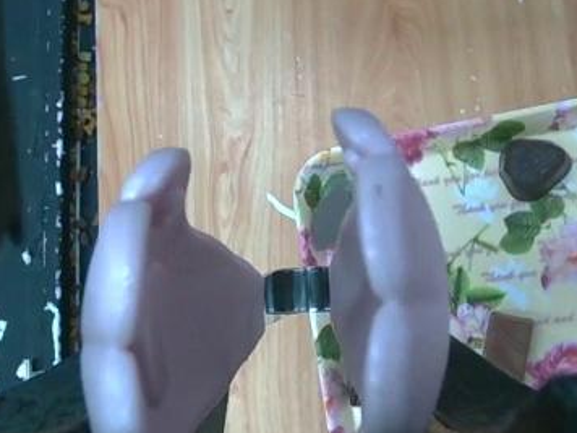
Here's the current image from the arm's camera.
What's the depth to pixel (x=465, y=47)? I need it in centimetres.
35 cm

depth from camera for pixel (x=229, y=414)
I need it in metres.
0.37 m

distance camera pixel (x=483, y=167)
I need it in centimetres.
34 cm

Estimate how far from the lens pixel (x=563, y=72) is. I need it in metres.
0.34 m

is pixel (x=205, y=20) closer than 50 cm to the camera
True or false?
true

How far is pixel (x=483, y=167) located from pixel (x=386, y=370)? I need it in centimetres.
29 cm

